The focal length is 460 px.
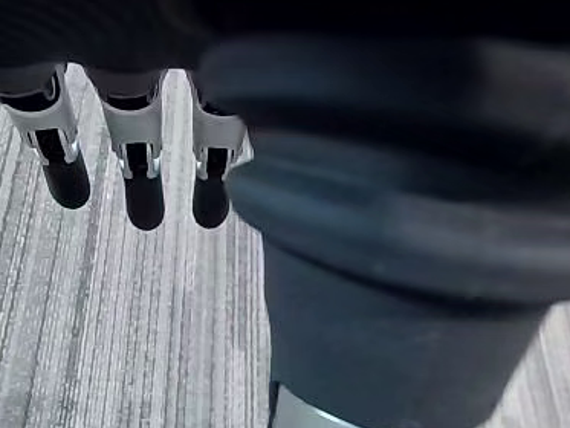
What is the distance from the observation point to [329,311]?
0.195 feet

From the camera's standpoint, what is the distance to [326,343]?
6.1cm

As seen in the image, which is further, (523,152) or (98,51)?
(98,51)

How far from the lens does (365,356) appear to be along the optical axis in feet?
0.193

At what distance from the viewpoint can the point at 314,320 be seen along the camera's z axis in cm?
6.1

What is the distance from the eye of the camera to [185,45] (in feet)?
0.211

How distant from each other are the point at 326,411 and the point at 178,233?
16.68 inches

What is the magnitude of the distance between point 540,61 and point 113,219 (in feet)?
1.448

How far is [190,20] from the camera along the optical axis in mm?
60

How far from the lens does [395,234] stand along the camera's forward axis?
5.2cm

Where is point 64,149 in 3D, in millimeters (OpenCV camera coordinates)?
(-74, -22, 153)

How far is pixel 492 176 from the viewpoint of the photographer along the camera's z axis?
50mm

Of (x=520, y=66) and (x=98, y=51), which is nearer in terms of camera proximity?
(x=520, y=66)

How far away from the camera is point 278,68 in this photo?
54mm

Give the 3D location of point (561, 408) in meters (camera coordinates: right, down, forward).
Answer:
(0.384, 0.274, 0.660)

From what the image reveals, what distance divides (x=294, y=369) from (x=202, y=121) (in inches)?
4.17

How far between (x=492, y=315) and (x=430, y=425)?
0.051 feet

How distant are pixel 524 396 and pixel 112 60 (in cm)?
71.1

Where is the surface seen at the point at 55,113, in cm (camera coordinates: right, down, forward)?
(-6.8, -2.9, 13.7)

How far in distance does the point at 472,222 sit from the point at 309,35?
26 mm
